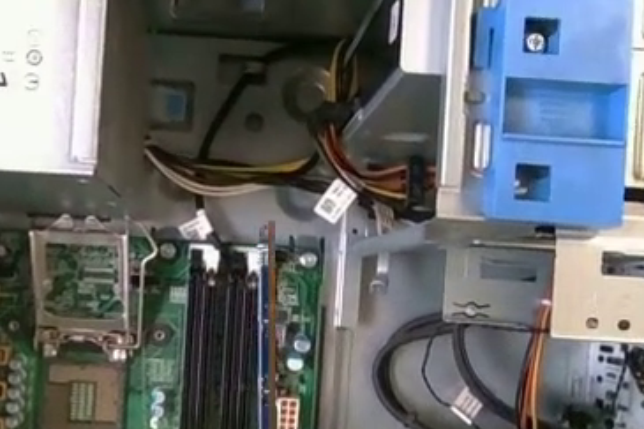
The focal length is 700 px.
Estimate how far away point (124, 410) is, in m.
0.358
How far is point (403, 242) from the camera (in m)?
0.252
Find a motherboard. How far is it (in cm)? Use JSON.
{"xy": [39, 371], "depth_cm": 35.7}
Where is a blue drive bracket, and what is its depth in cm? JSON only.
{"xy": [554, 37], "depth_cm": 20.5}
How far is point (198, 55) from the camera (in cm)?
36.5
